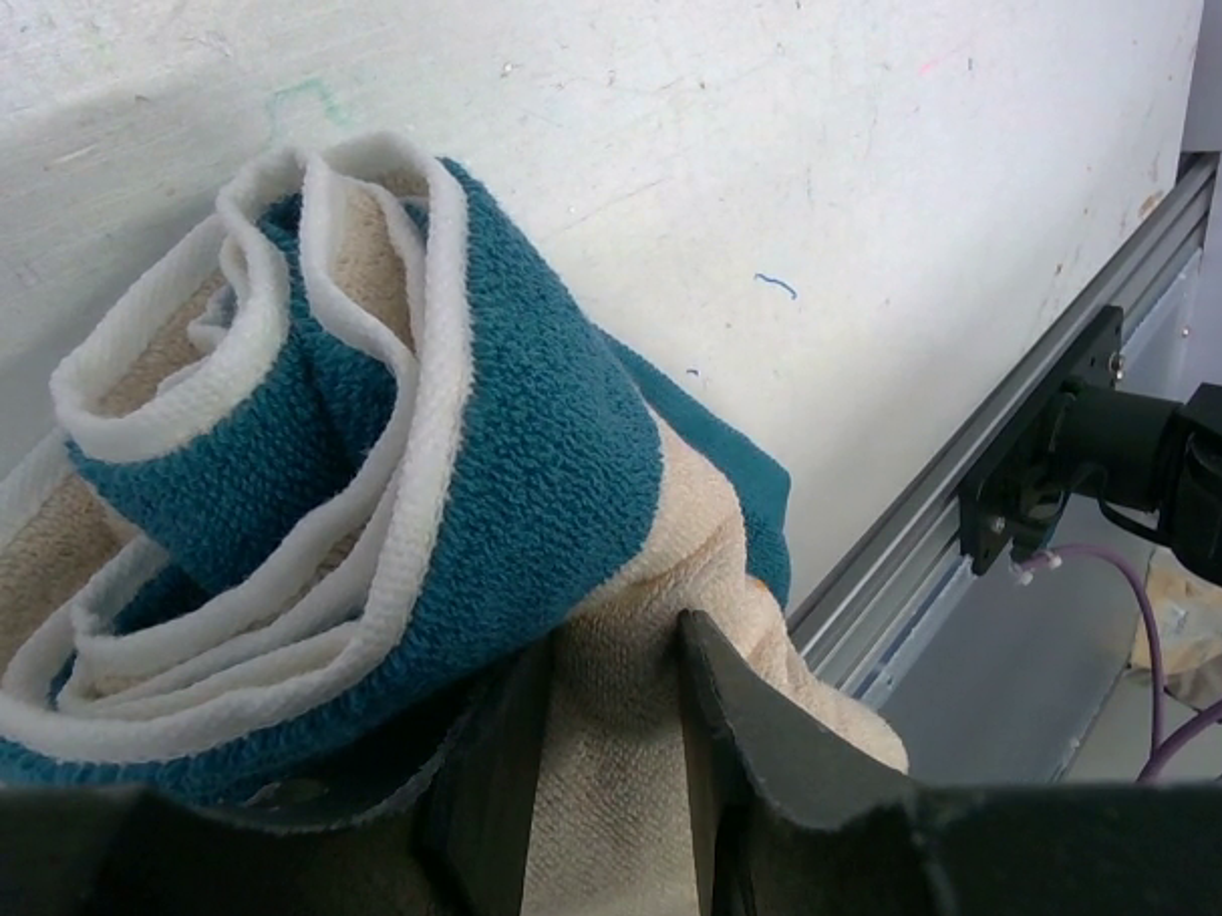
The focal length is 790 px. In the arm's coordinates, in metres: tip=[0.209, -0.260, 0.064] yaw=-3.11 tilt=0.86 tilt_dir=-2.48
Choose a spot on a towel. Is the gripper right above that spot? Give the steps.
Towel: at (351, 464)
Going straight down, the gripper lands at: (614, 619)
Error right in the picture ~ -0.048 m
Error up in the picture ~ 0.045 m
Picture right, in the arm's axes = (cos(yaw), sin(yaw)) = (cos(-3.11), sin(-3.11)) = (-1.000, -0.032)
Picture up, in the arm's axes = (-sin(yaw), cos(yaw)) = (0.032, -1.000)
Move = error right * picture right + error up * picture up = -0.048 * (-1.000, -0.032) + 0.045 * (0.032, -1.000) = (0.049, -0.043) m
New position = tip + move = (0.209, -0.260) + (0.049, -0.043) = (0.258, -0.303) m
Distance to move = sqrt(0.049**2 + (-0.043)**2) = 0.065 m
Lined up (within 0.02 m)? 0.065 >= 0.02, so no
